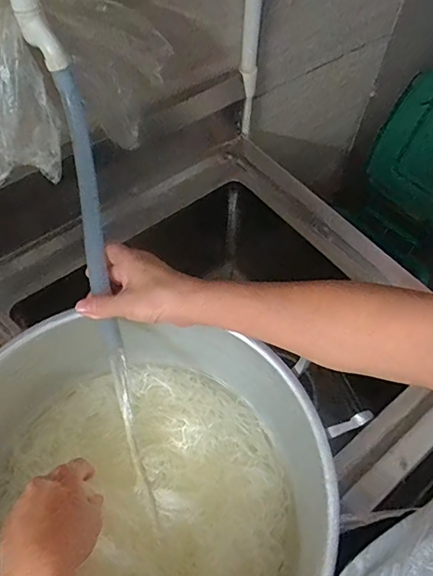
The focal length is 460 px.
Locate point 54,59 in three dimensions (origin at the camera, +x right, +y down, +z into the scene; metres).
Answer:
(-0.161, -0.228, 0.456)

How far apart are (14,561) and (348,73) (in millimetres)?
1256

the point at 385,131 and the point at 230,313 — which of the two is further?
the point at 385,131

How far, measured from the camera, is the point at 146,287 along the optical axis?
1.334ft

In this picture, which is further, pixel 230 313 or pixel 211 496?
pixel 211 496

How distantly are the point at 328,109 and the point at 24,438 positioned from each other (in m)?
1.179

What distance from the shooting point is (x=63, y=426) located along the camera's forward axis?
50.8 centimetres

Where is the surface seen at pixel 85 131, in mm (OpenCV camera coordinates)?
(-137, -163, 477)

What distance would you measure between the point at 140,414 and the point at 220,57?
60.6cm

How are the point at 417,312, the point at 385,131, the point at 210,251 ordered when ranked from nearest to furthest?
the point at 417,312 < the point at 210,251 < the point at 385,131

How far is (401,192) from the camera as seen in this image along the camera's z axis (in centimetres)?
130.4

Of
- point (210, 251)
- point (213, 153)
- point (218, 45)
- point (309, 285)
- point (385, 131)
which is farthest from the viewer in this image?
point (385, 131)

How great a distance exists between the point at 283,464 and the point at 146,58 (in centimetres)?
51.9

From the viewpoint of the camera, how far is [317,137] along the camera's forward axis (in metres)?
1.414

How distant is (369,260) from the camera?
749mm

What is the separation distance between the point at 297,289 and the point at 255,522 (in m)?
0.261

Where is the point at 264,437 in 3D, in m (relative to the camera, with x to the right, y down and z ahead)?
(0.054, 0.169, 0.517)

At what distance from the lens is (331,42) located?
3.642ft

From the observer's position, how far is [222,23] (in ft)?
2.420

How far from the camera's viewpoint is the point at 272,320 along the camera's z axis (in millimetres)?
369

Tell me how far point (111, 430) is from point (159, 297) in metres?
0.203

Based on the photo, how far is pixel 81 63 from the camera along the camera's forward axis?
52.3 cm

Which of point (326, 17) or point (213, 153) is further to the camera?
point (326, 17)
